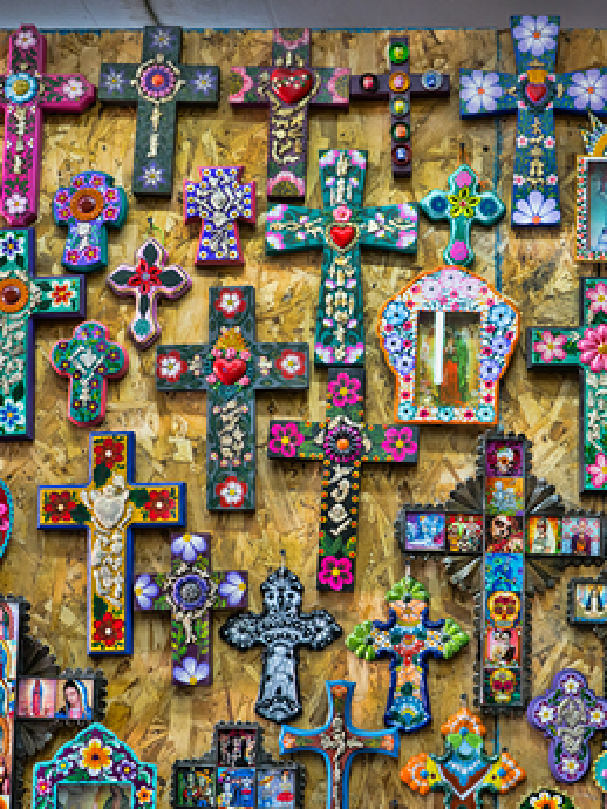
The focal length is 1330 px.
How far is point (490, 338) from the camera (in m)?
1.86
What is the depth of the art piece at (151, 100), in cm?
191.8
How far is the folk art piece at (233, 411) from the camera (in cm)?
187.3
